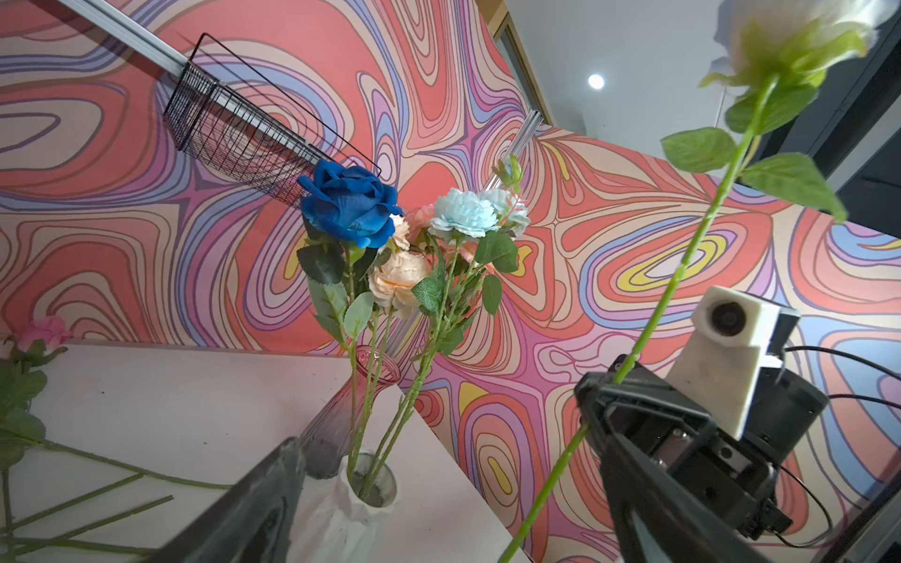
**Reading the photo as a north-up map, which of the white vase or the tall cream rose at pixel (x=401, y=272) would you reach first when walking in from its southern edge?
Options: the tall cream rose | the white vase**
the white vase

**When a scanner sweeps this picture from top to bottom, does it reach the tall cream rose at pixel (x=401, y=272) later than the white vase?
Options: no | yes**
no

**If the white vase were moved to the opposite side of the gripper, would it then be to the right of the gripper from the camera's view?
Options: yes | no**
yes

